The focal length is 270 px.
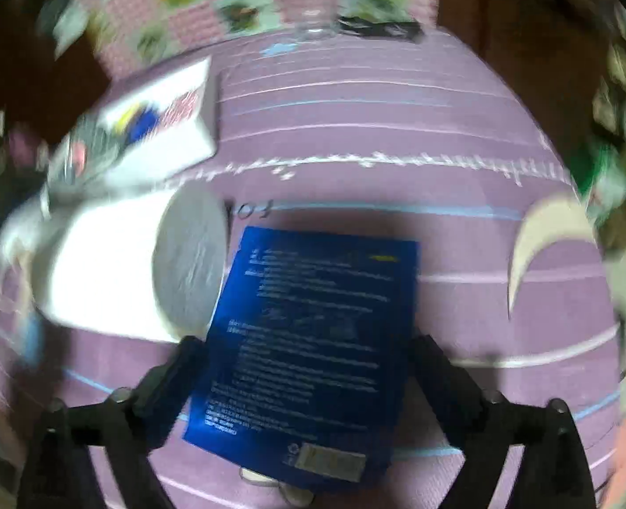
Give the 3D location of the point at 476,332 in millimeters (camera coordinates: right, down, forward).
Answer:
(84, 39, 117)

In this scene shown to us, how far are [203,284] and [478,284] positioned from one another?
0.483ft

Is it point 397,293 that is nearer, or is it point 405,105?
point 397,293

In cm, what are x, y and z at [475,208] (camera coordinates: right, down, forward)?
(10.5, -3.0, 15.1)

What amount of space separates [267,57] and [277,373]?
40.8cm

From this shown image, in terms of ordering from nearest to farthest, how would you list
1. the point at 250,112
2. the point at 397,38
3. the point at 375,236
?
the point at 375,236 < the point at 250,112 < the point at 397,38

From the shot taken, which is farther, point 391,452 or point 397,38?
point 397,38

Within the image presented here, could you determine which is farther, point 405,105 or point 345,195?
point 405,105

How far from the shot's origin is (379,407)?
0.346ft

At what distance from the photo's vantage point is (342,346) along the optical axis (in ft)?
0.395

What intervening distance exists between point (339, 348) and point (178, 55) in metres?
0.695

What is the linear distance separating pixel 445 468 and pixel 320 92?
12.20 inches

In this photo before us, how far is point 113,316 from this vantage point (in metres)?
0.105

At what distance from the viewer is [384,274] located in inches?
5.34

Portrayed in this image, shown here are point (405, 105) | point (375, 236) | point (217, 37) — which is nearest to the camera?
point (375, 236)

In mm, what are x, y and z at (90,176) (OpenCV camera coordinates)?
(-197, -72, 175)

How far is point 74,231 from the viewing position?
109 mm

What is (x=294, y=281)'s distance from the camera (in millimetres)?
140

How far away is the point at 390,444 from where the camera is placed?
0.097 meters

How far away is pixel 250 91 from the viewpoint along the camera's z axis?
26.5 centimetres

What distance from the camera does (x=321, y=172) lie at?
18.1 cm

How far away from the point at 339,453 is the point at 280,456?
0.027m

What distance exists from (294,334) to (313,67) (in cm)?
30.8
